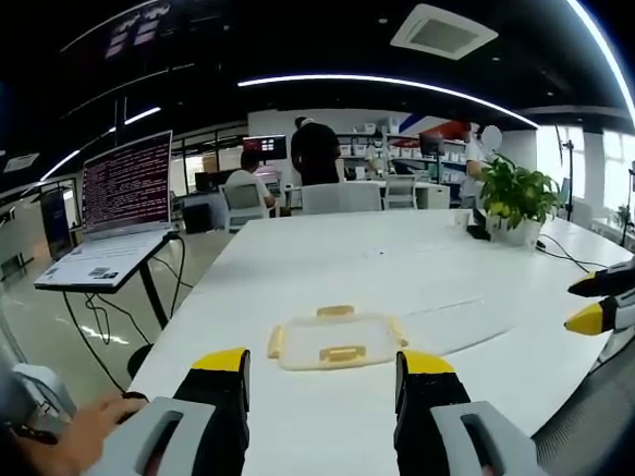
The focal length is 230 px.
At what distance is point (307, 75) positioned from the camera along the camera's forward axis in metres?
3.49

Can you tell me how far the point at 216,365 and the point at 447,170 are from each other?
5778 millimetres

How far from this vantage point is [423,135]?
13.032 feet

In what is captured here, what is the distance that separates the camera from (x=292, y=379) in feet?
0.84

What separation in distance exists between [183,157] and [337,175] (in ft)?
15.40

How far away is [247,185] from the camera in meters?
2.19

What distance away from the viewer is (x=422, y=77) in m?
3.39

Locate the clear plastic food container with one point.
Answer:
(333, 341)

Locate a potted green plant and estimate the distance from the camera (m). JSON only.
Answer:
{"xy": [515, 199], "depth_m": 0.584}

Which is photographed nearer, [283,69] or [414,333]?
[414,333]

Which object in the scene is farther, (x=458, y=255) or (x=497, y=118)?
(x=497, y=118)

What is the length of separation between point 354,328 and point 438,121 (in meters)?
6.59

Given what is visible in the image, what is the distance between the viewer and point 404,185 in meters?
3.15

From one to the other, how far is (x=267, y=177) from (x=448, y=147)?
4.50 metres

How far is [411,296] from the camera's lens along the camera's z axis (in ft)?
1.39

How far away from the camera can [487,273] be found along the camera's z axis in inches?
18.32

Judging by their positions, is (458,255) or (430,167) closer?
(458,255)

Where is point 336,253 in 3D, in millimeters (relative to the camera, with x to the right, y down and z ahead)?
(54, 45, 675)

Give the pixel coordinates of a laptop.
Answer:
(119, 194)

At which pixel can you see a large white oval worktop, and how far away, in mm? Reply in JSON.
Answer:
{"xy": [339, 258], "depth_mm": 638}

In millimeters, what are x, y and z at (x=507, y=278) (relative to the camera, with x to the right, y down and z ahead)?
(479, 97, 429)
